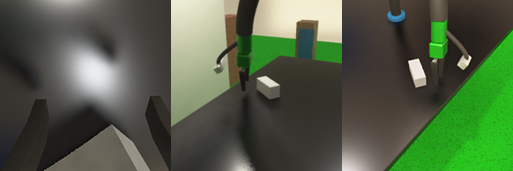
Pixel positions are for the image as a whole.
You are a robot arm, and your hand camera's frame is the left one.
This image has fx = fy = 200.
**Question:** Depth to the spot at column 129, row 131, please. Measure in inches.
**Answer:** approx. 6.4 in

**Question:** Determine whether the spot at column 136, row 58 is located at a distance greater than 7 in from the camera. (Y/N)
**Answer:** N

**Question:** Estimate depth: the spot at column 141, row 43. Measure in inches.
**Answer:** approx. 4.6 in

